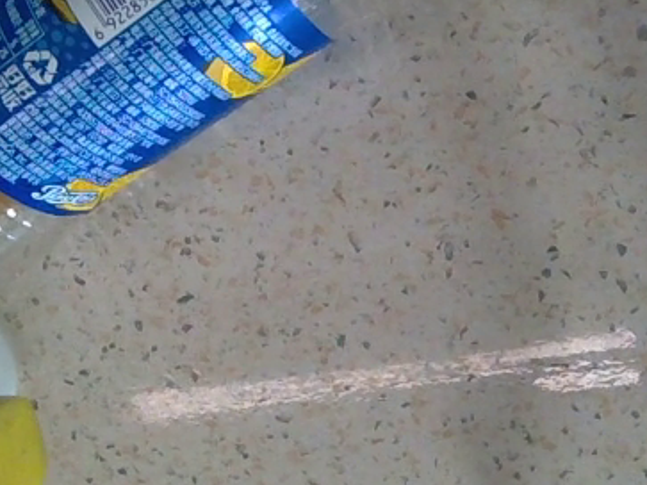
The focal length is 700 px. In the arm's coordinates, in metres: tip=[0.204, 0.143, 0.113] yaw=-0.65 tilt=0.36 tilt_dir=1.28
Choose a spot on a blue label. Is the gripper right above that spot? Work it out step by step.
Blue label: at (139, 22)
Spot straight below the gripper: (430, 248)
Gap right in the picture ≈ -0.052 m
Gap up in the picture ≈ 0.058 m
Picture right, in the arm's axes = (cos(yaw), sin(yaw)) = (cos(-0.65), sin(-0.65)) = (0.796, -0.605)
Picture up, in the arm's axes = (-sin(yaw), cos(yaw)) = (0.605, 0.796)
Move = gap right × picture right + gap up × picture up = -0.052 × (0.796, -0.605) + 0.058 × (0.605, 0.796) = (-0.006, 0.078) m
Goal = tip + move = (0.204, 0.143) + (-0.006, 0.078) = (0.198, 0.221) m
Distance to move = √((-0.006)² + 0.078²) = 0.078 m
Lined up (within 0.02 m)? 0.078 ≥ 0.02, so no
